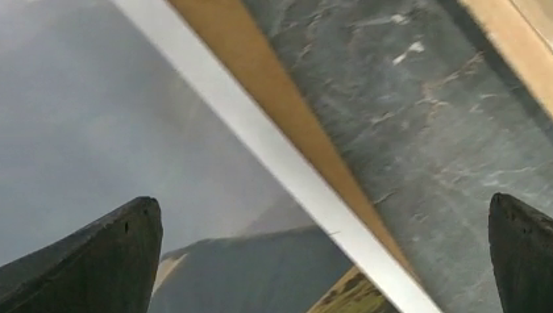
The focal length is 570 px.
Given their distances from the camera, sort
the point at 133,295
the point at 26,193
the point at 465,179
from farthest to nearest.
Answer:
the point at 26,193, the point at 465,179, the point at 133,295

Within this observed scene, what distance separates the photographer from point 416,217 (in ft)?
0.625

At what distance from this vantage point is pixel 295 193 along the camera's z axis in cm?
18.9

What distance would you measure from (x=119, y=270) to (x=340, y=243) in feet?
0.304

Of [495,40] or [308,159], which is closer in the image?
[495,40]

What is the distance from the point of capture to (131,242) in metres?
0.129

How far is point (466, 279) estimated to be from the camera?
7.93 inches

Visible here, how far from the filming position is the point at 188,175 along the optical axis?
0.626 ft

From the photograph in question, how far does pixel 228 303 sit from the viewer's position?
0.711ft

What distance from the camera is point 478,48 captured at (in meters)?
0.160

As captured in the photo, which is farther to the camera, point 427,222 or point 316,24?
point 427,222

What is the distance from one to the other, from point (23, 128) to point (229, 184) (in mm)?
68

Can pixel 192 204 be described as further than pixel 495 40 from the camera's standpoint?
Yes

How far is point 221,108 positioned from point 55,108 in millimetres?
52

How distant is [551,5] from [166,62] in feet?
0.367

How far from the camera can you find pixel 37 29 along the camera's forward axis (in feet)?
0.564

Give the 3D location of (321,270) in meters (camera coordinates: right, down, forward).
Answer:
(0.017, 0.040, 0.204)

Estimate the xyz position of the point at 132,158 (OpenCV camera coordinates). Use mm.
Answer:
(-46, 0, 190)

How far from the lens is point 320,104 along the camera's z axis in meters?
0.174

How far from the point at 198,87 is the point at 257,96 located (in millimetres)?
18

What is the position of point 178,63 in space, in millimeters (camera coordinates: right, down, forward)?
(-29, -28, 172)

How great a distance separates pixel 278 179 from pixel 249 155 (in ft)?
0.041

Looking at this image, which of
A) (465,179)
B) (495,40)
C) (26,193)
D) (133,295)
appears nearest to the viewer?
(133,295)
